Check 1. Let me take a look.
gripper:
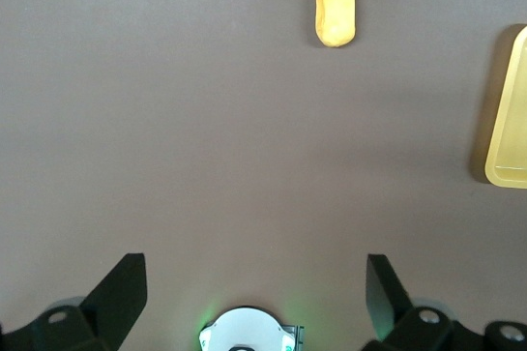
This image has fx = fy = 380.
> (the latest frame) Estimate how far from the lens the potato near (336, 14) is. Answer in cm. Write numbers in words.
Fifty-two centimetres
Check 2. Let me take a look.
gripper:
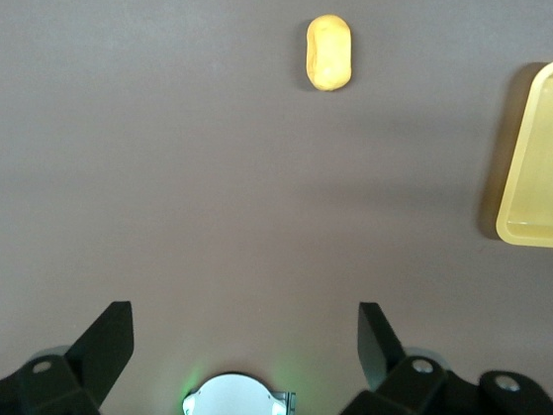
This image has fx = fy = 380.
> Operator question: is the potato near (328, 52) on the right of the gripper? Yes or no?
Yes
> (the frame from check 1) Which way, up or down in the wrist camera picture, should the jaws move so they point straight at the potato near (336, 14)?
Up
